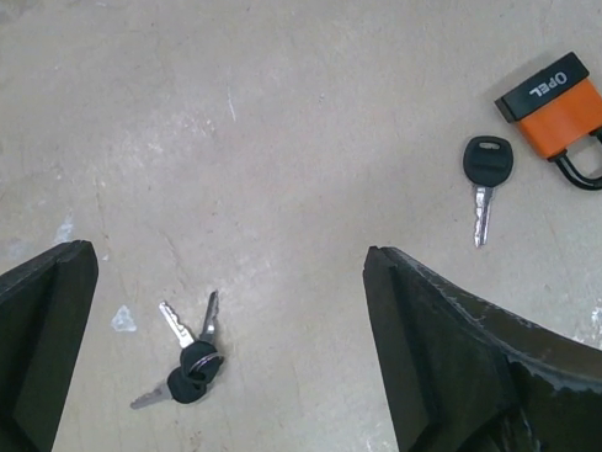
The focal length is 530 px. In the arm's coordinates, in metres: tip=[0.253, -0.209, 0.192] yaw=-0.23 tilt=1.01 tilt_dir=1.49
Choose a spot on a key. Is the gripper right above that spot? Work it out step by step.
Key: pixel (489, 152)
Where the gripper would land: (307, 252)
Offset right in the image ≈ 0.107 m
Offset up in the image ≈ 0.057 m
Image right, in the arm's axes = (cos(yaw), sin(yaw)) = (cos(-0.23), sin(-0.23)) = (0.974, -0.228)
Image up, in the arm's axes = (-sin(yaw), cos(yaw)) = (0.228, 0.974)
Move = offset right × image right + offset up × image up = 0.107 × (0.974, -0.228) + 0.057 × (0.228, 0.974) = (0.117, 0.031) m
New position = tip + move = (0.253, -0.209) + (0.117, 0.031) = (0.370, -0.178) m
Length of the move = √(0.117² + 0.031²) = 0.121 m
Lined up (within 0.02 m)? 0.121 ≥ 0.02, so no
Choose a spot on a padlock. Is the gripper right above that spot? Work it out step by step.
Padlock: pixel (554, 107)
Where the gripper would land: (307, 252)
Offset right in the image ≈ 0.137 m
Offset up in the image ≈ 0.077 m
Image right, in the arm's axes = (cos(yaw), sin(yaw)) = (cos(-0.23), sin(-0.23)) = (0.974, -0.228)
Image up, in the arm's axes = (-sin(yaw), cos(yaw)) = (0.228, 0.974)
Move = offset right × image right + offset up × image up = 0.137 × (0.974, -0.228) + 0.077 × (0.228, 0.974) = (0.151, 0.044) m
New position = tip + move = (0.253, -0.209) + (0.151, 0.044) = (0.404, -0.165) m
Length of the move = √(0.151² + 0.044²) = 0.157 m
Lined up (within 0.02 m)? 0.157 ≥ 0.02, so no
